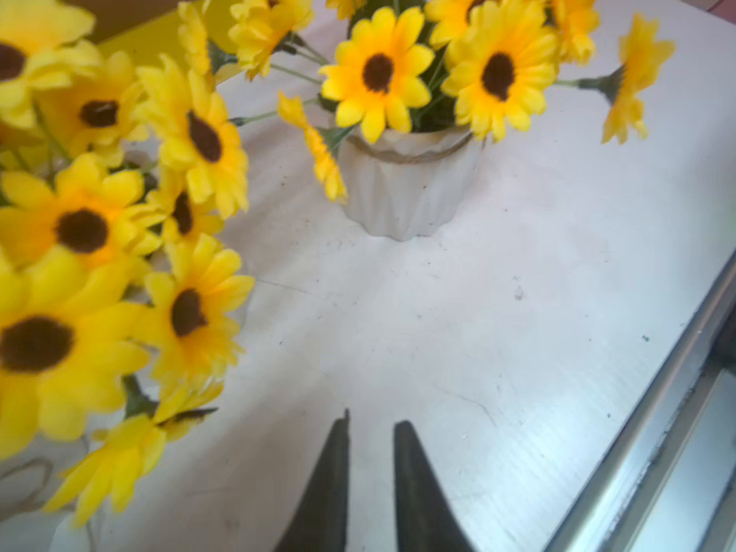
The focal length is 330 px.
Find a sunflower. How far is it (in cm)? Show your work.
Location: (374, 84)
Endpoints: (322, 90), (432, 59)
Span in pixels = √((432 − 322)² + (90 − 59)²) = 114 px
Real span ≈ 3.9 cm
Depth = focal length × real span / span in pixels = 330 × 3.9 / 114 = 11.3 cm
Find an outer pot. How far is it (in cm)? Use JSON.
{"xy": [408, 177], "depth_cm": 17.7}
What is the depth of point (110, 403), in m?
0.072
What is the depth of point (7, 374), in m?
0.065
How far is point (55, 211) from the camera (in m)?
0.082
